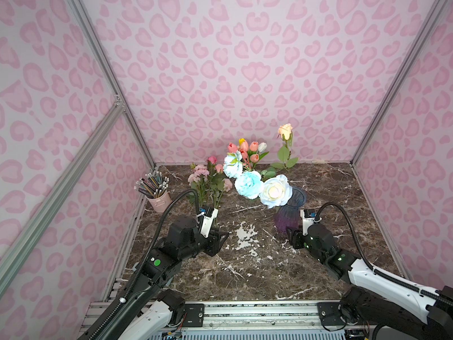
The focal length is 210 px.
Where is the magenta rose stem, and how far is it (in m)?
(211, 181), 1.108 m
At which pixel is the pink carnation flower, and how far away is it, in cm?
(200, 169), 106.7 cm
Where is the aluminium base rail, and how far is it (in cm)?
(188, 320), 74.0 cm
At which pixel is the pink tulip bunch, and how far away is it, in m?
(252, 154), 0.831 m
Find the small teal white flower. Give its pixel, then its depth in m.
(233, 165), 0.523 m
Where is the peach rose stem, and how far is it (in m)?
(285, 131), 0.739 m
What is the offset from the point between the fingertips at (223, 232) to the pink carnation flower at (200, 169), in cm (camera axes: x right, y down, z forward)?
-14.3, -23.4, 33.3
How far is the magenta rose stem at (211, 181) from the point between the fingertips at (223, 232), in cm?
42.5
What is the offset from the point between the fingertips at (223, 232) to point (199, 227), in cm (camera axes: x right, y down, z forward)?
-7.2, -2.8, -4.7
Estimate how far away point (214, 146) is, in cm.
118.2
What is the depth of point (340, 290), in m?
0.81
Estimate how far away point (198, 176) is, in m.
1.08
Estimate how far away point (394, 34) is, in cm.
78.5
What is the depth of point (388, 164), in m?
1.01
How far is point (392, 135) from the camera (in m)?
0.97
